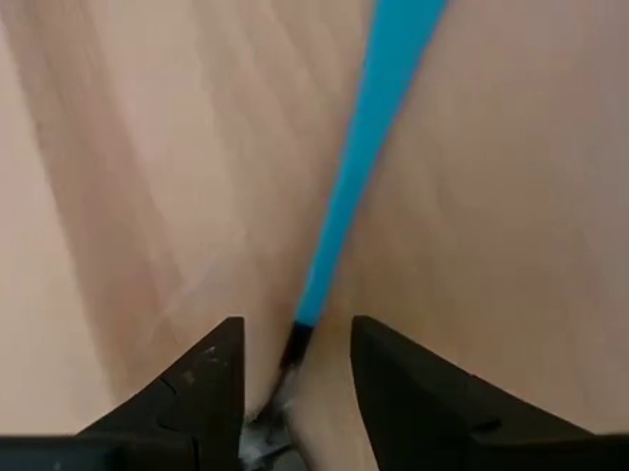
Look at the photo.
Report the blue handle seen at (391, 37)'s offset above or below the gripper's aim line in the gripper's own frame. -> It's 6.7 centimetres up in the gripper's frame.
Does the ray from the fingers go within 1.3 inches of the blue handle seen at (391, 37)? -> no
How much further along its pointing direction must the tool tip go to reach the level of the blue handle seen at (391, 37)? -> Still 2.1 centimetres.
